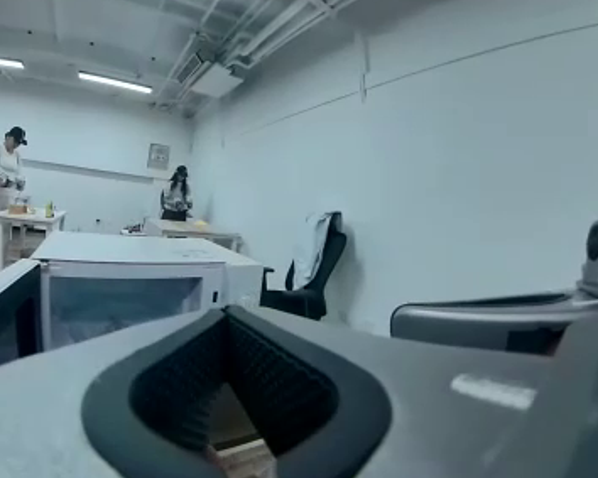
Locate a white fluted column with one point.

not found

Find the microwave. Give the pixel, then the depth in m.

(125,274), 0.4 metres

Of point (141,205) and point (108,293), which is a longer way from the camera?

point (141,205)

